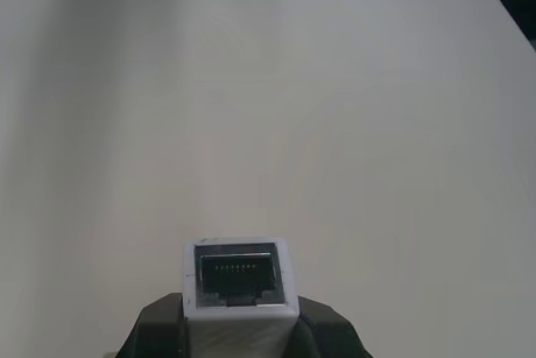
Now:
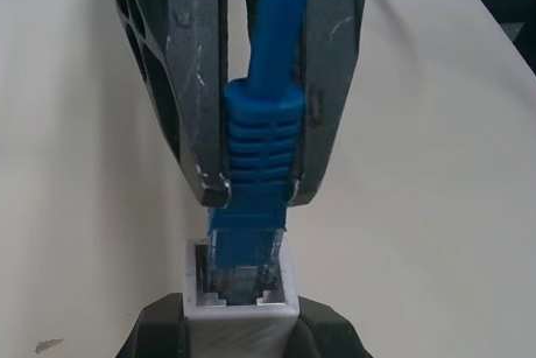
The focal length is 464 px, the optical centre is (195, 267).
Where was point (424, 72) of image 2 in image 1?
[457, 89]
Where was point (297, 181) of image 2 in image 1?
moved
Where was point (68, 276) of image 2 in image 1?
[128, 268]
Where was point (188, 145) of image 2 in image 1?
moved
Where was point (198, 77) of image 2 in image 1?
moved
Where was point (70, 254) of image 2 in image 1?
[129, 248]
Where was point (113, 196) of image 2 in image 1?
[167, 196]
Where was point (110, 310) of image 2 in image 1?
hidden
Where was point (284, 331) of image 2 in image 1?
on the gripper
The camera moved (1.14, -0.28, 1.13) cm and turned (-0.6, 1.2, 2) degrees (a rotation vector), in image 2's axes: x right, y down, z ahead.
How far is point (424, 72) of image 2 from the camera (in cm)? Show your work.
Same point in image 1: (457, 89)
Lens distortion: small
With the camera's turn undone = (457, 89) rotated by (0.6, -1.2, -2) degrees = (439, 77)
Shift in x = 439 - 424 = 15 px
Pixels from centre = 439 - 195 = 244 px
Depth = (focal length × move right - pixels from centre × move ahead) / shift = (464 × 1.14 - 244 × 1.13) / 15 = (528.96 - 275.72) / 15 = 253.24 / 15 = 16.9 cm
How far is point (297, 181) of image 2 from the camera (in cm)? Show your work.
Same point in image 1: it moved, so can't triangulate
Estimated depth ≈ 6.2 cm
